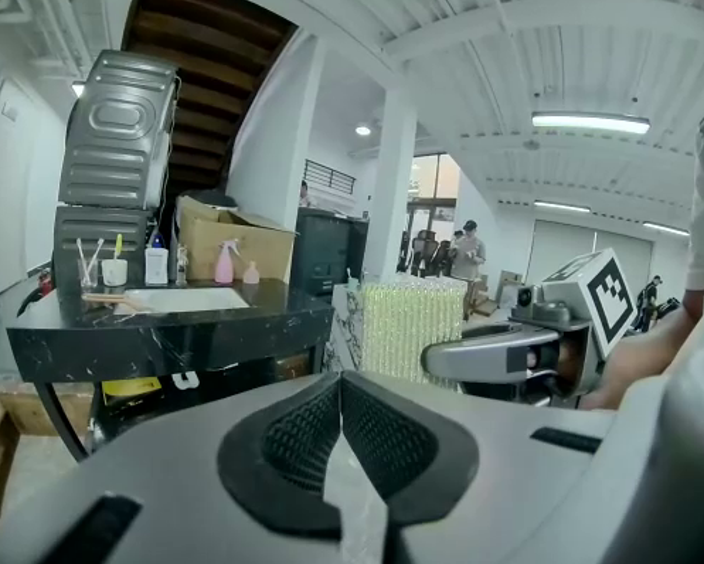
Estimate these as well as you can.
Input: Of the two, the scrubber at (414, 328) and the spot at (509, 177), which is closest to the camera?
Output: The scrubber at (414, 328)
Input: camera to the spot at (487, 313) distance pls
Output: 4.6 m
Input: What's the depth of the spot at (225, 370) in this frame?
Output: 1.0 m
Input: Of the spot at (292, 142) and the spot at (506, 114), which has the smaller depth?
Output: The spot at (292, 142)
Input: please estimate depth for the spot at (221, 187)
Output: 2.5 m
Input: How distant is the spot at (506, 114) from the scrubber at (414, 328)?
Output: 3.2 m
Input: If you measured straight from the spot at (225, 370) to the spot at (377, 217) with a ruler, what would you get?
Output: 1.7 m
Input: Under 1 m from the camera, the spot at (377, 217)?
Output: No
